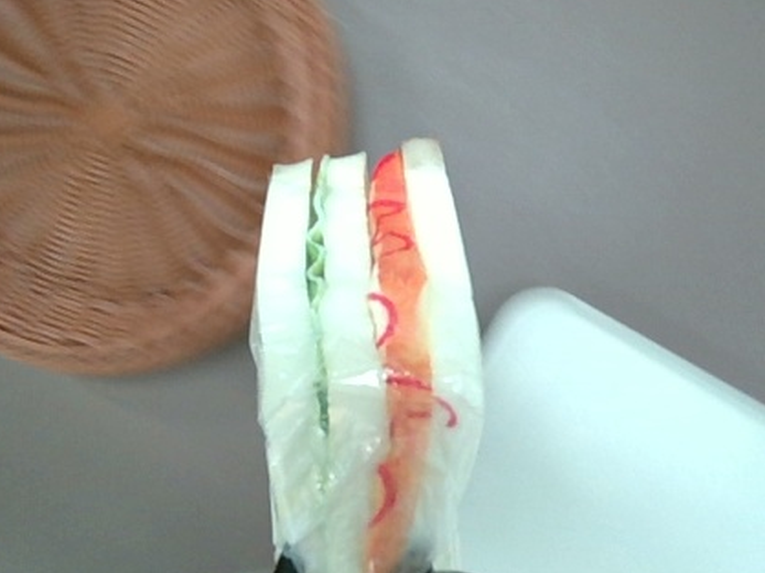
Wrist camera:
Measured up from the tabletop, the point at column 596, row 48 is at 0.0cm.
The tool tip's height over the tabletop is 29.1cm.
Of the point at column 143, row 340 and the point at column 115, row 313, the point at column 115, row 313 is lower.
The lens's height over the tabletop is 44.8cm.
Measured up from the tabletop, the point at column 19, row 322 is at 3.7cm.
